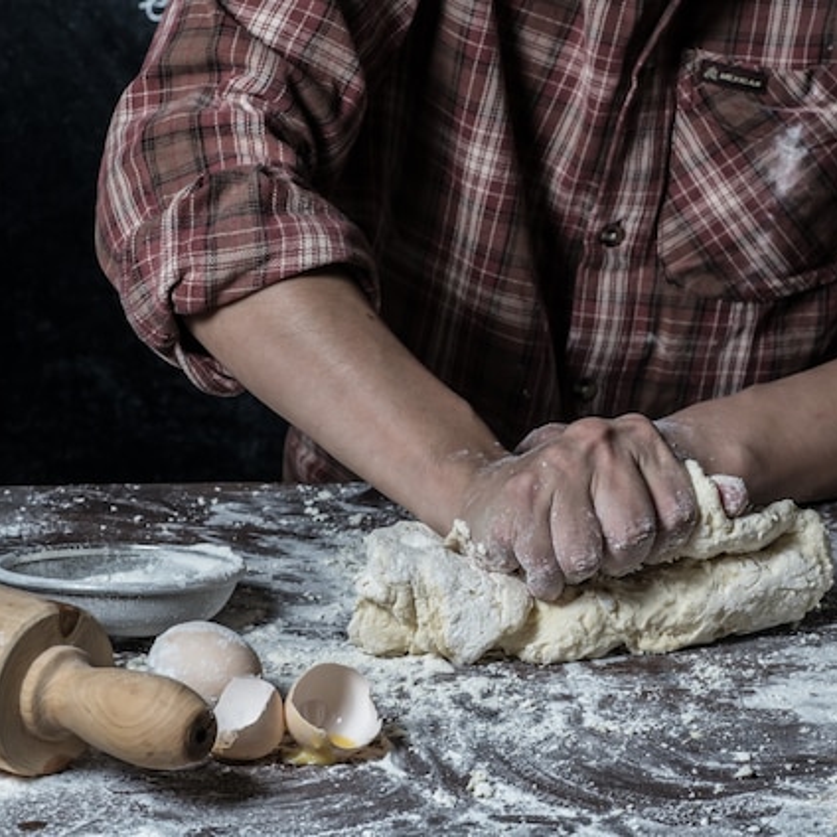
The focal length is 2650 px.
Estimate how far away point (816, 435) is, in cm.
158.0
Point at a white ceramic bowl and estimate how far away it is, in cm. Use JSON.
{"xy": [129, 583], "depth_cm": 132.5}
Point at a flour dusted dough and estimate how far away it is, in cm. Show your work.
Location: (599, 608)
Edges: (354, 616), (828, 569)
Span in pixels = sqrt((828 - 354)**2 + (616 - 569)**2) = 476 px
Physical span ~ 24.4 cm
Depth = focal length * physical span / span in pixels = 2650 * 24.4 / 476 = 135.8 cm
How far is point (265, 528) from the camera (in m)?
1.551
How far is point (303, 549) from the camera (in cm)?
151.0
